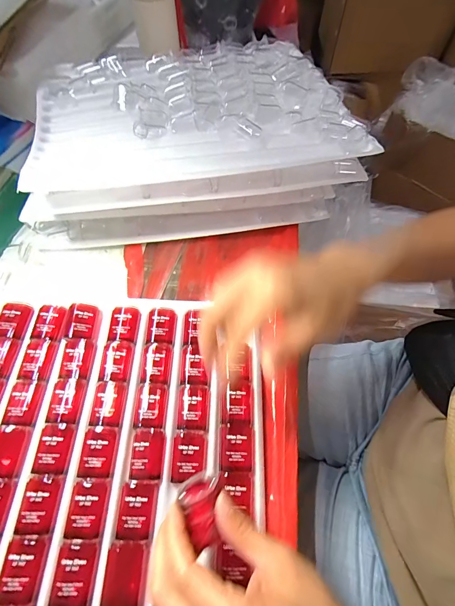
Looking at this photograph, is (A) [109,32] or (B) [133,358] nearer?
(B) [133,358]

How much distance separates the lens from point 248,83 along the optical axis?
41.5 cm

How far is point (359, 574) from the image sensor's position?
12.52 inches

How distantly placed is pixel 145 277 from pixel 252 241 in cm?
15.0

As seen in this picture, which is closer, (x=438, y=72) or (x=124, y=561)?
(x=124, y=561)

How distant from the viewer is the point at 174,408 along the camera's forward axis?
0.307 meters

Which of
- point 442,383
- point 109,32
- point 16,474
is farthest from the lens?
point 109,32

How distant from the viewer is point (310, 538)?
33.4cm

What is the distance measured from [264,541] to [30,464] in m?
0.214

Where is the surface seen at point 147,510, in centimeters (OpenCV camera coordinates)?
(-6.7, 17.4, 26.4)

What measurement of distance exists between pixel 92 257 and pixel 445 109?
1.122m

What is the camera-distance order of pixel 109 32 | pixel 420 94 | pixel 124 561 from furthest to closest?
pixel 420 94 → pixel 109 32 → pixel 124 561

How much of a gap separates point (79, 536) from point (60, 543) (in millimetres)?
20

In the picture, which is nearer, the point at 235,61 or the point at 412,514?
the point at 412,514

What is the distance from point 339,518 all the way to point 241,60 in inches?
23.81

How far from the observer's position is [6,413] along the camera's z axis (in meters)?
0.296

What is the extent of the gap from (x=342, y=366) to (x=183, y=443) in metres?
0.225

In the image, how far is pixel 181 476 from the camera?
27.4cm

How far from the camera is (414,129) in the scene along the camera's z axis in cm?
87.6

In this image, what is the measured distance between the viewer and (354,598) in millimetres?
308

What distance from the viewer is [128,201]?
34.0 centimetres

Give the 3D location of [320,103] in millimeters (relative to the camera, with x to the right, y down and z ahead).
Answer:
(124, -266, 416)

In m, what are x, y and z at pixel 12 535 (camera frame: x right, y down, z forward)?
(-0.177, 0.192, 0.258)
